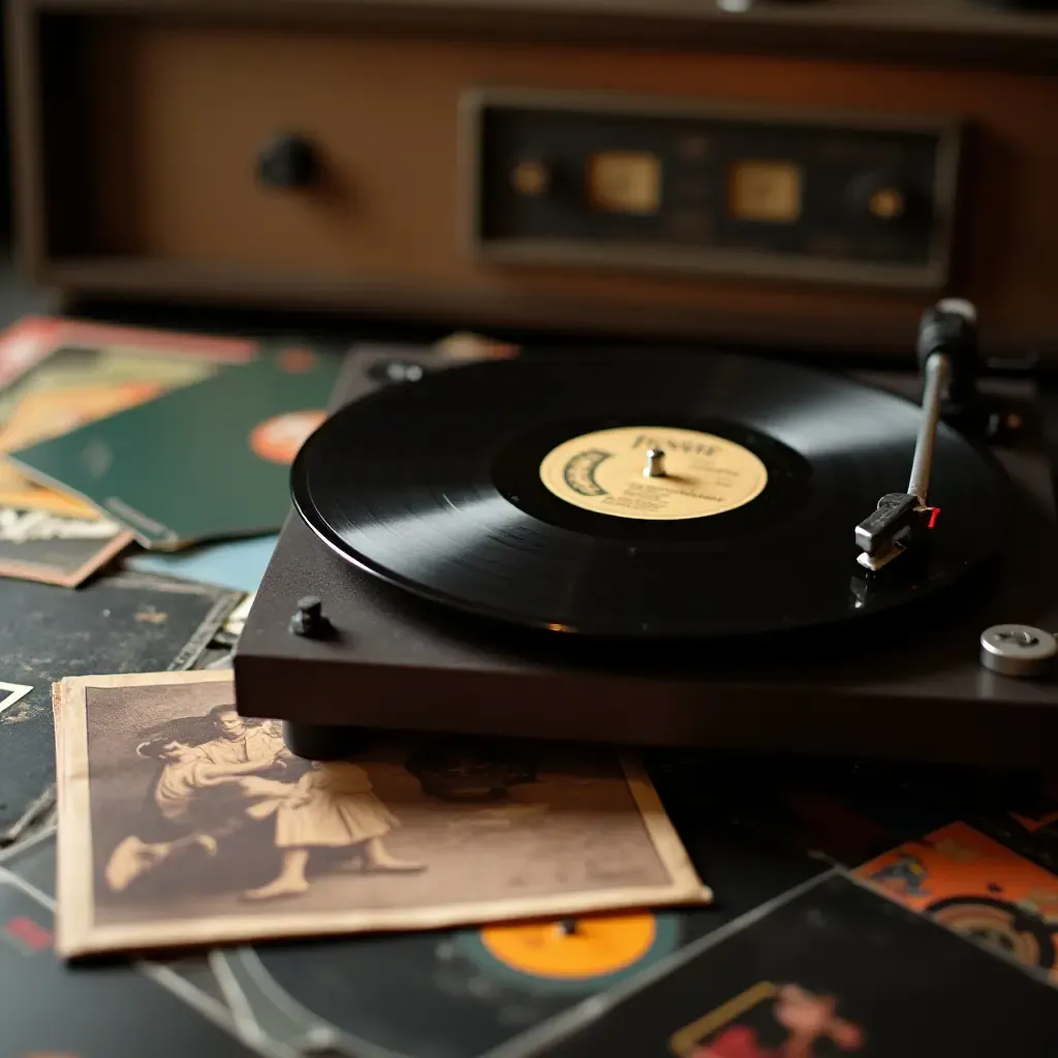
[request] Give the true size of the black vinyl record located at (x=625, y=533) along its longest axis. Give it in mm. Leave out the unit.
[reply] 299
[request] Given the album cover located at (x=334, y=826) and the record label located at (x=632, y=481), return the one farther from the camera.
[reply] record label
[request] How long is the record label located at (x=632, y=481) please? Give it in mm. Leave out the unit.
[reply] 98
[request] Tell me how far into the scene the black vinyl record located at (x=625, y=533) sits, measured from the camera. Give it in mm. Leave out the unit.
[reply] 926
